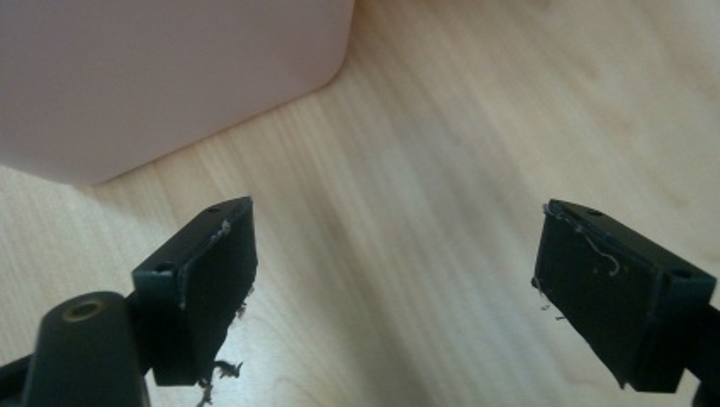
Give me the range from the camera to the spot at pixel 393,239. 17.8 cm
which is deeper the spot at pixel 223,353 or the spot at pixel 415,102 the spot at pixel 415,102
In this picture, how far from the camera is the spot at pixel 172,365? 6.8 cm
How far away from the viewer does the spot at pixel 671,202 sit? 20.1 cm
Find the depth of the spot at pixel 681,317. 6.3 cm
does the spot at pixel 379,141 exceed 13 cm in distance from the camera yes
